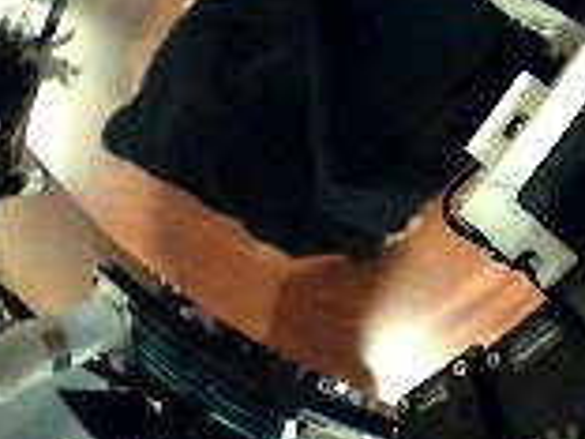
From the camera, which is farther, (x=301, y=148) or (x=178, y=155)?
(x=178, y=155)

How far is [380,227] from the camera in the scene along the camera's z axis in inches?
9.04

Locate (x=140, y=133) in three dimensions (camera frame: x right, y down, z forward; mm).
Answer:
(-187, -97, 324)

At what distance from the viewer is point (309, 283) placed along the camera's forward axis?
0.269 metres

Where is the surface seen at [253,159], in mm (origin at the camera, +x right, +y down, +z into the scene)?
(-38, -55, 268)

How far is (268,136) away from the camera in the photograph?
25.9 centimetres

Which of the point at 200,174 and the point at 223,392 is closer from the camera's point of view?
the point at 200,174

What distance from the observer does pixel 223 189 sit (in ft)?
0.937

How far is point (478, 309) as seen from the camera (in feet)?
0.659

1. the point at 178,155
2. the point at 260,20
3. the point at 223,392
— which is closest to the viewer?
the point at 260,20

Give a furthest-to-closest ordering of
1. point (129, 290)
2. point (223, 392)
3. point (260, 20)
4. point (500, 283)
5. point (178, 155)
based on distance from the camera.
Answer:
point (129, 290) > point (223, 392) > point (178, 155) > point (260, 20) > point (500, 283)

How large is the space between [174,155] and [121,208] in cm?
15.9

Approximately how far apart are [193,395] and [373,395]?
349mm

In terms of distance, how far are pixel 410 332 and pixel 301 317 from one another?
0.104 metres

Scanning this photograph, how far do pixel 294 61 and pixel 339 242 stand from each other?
0.171m

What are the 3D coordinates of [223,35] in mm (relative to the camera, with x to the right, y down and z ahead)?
(-84, -190, 270)

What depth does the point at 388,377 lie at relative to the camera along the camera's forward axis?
24.3 cm

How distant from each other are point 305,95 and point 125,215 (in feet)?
1.021

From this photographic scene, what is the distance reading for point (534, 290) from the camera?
0.176 metres

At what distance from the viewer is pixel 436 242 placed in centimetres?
21.3

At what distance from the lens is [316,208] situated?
0.249m

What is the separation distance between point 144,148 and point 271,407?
0.376 m
